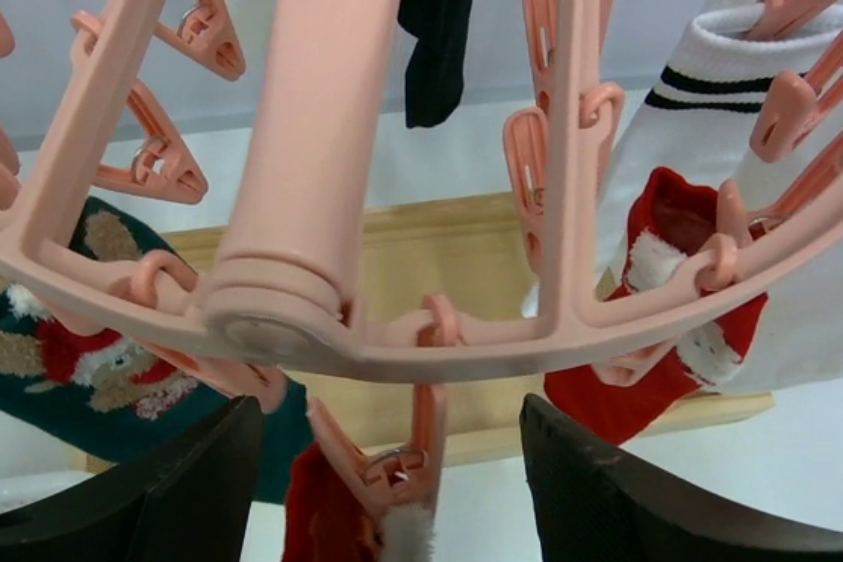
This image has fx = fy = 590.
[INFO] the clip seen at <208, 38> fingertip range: 15.4 centimeters
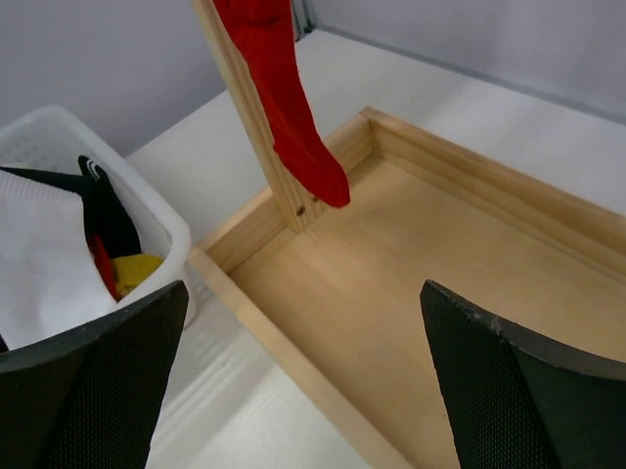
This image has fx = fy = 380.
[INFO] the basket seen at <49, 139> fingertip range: 44.5 centimeters
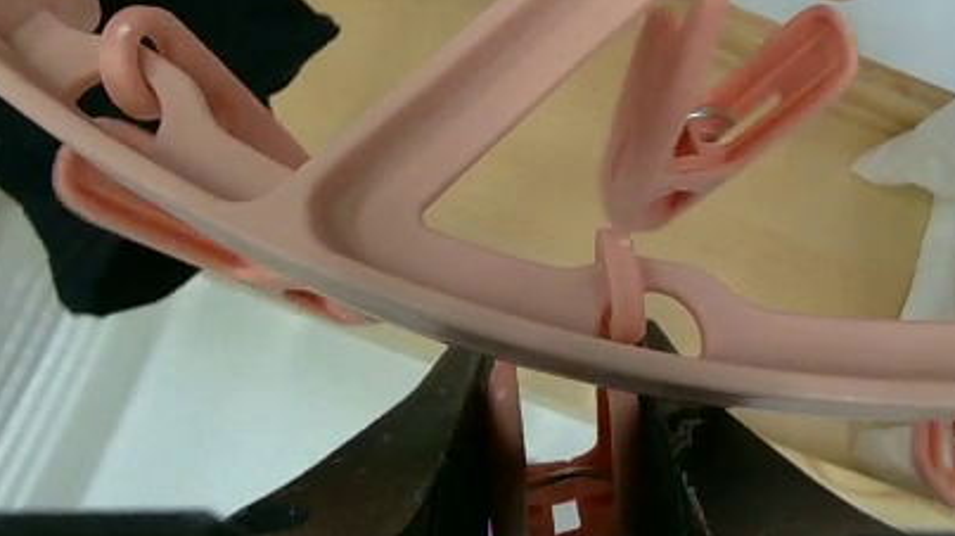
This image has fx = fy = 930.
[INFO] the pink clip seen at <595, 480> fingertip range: 2.9 centimeters
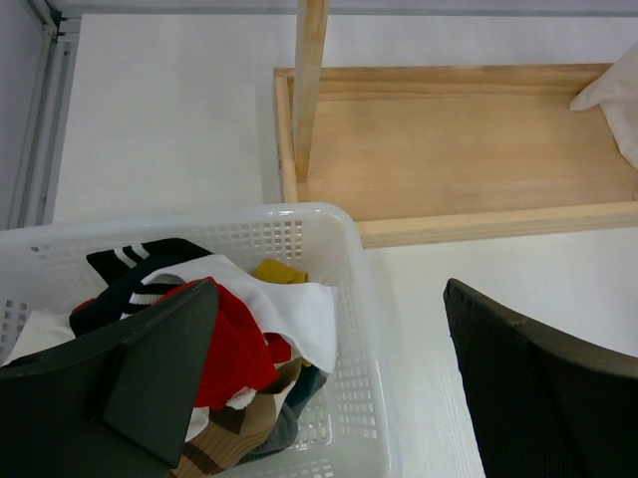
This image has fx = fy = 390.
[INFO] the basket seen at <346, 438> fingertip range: 27.7 centimeters
